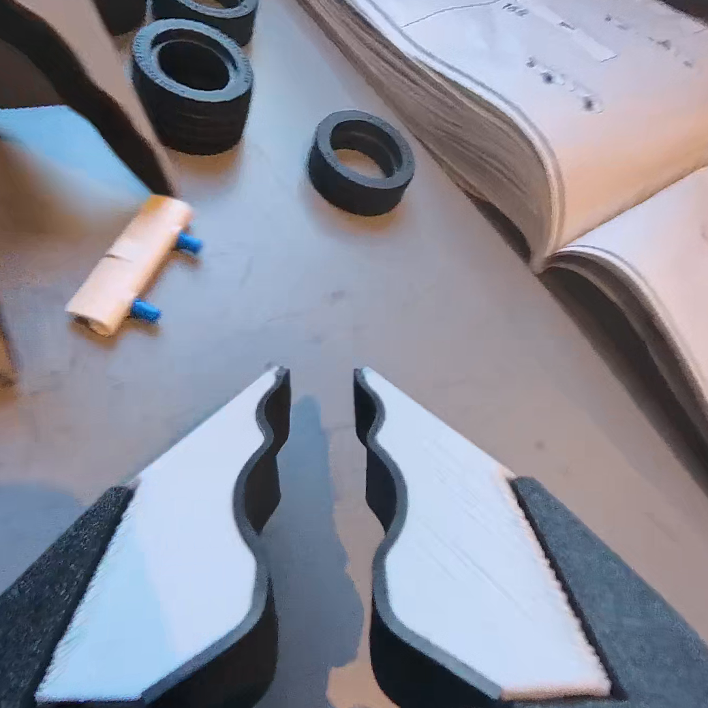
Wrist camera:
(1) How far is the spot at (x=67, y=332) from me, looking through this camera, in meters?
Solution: 0.164 m, roughly.
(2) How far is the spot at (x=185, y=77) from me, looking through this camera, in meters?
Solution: 0.230 m, roughly.
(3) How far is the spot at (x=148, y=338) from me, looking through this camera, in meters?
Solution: 0.172 m, roughly.
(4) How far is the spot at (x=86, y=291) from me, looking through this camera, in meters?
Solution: 0.166 m, roughly.
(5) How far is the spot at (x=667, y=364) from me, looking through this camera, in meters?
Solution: 0.226 m, roughly.
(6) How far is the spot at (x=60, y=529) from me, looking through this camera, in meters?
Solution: 0.135 m, roughly.
